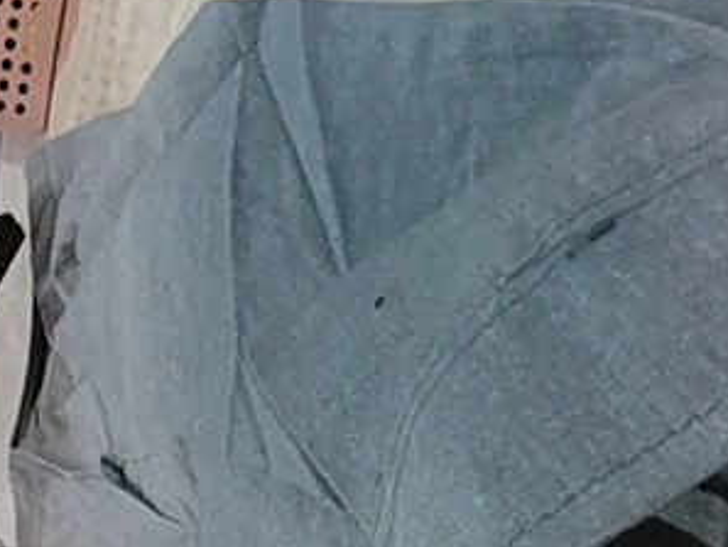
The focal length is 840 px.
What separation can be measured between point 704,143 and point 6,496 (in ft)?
2.265

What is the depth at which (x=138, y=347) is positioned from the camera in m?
0.340

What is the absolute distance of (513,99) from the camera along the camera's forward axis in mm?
198

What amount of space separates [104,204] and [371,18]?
18.1 cm

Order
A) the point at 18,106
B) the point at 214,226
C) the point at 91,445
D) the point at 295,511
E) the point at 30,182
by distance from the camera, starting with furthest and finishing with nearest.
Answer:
the point at 18,106 > the point at 30,182 > the point at 91,445 > the point at 214,226 > the point at 295,511

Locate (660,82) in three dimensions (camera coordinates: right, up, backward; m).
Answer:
(0.062, 0.040, -0.164)

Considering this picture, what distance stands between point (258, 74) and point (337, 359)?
0.344ft

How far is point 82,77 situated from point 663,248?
1.516 ft

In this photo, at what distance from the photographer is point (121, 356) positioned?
1.169 ft

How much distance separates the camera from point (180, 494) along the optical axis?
1.108 feet

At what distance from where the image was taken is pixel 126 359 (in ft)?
1.153

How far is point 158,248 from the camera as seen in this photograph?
31.8 centimetres

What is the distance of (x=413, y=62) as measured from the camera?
0.746ft

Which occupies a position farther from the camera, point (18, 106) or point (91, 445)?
point (18, 106)

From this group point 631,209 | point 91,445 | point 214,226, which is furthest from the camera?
point 91,445

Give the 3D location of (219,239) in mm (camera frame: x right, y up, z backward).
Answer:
(-50, 11, -287)

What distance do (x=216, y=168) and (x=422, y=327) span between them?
11.3cm

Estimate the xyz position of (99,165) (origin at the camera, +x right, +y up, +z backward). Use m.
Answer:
(-0.127, 0.049, -0.384)

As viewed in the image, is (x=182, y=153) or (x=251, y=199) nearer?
(x=251, y=199)

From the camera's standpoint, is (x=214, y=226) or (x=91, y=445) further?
(x=91, y=445)

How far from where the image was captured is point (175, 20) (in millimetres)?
401

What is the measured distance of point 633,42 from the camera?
172 millimetres

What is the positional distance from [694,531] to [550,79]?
0.352ft
